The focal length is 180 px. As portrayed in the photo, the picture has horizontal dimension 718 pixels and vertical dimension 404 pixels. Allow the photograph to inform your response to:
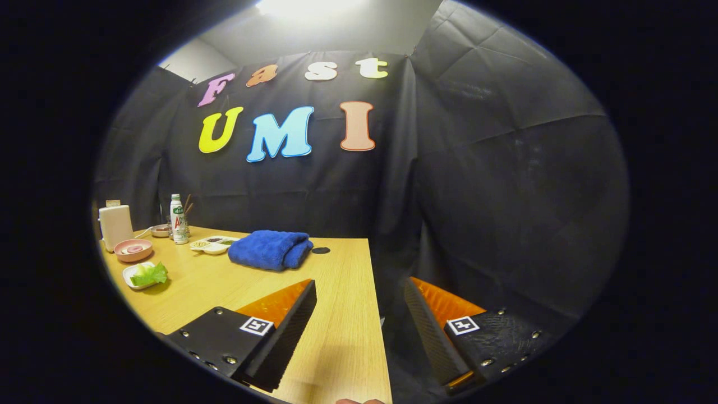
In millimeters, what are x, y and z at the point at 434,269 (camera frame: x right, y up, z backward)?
(260, -255, -618)

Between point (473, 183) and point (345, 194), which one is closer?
point (473, 183)

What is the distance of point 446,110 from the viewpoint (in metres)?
0.52

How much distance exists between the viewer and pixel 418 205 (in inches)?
27.85

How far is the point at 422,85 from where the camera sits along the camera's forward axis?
52.5cm

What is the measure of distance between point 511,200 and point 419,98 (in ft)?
1.73

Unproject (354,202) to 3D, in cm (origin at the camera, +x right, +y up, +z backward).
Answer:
(-3.8, 3.1, -71.0)

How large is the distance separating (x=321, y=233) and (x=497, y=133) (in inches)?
31.20

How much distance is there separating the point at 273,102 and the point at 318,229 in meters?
0.75

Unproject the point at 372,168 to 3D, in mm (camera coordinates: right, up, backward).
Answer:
(32, 183, -702)

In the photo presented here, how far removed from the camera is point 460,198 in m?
0.53

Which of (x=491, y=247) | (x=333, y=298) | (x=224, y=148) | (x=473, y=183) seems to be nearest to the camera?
(x=333, y=298)

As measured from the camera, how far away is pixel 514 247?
355 mm

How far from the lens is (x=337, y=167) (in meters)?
0.70

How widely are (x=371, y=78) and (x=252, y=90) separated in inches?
26.83

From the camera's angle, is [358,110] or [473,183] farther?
[358,110]

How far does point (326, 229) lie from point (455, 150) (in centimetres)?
59.2

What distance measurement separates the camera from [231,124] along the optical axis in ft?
2.23

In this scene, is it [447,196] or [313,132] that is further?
[313,132]

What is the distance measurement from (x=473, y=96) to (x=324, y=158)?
2.091 ft

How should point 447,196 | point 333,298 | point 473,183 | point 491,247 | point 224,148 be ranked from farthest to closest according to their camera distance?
point 224,148 > point 447,196 > point 473,183 > point 491,247 > point 333,298

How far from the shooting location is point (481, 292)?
16.31 inches

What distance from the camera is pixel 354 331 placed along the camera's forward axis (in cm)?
17.2
